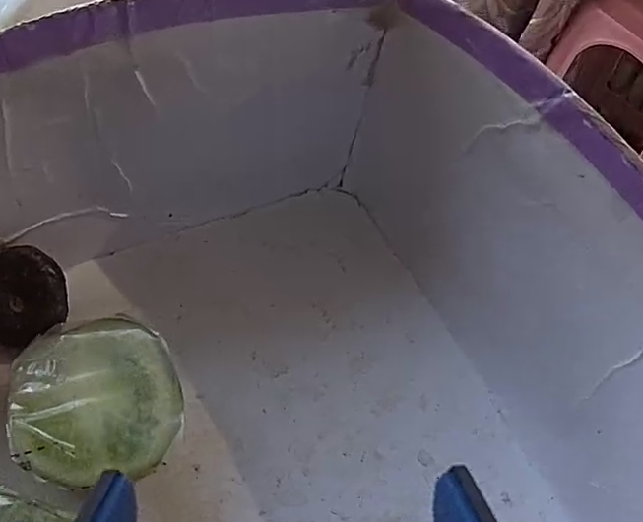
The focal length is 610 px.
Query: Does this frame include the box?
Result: yes
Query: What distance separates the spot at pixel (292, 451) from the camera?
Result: about 214 millimetres
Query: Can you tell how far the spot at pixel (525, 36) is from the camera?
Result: about 992 millimetres
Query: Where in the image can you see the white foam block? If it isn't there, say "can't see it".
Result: can't see it
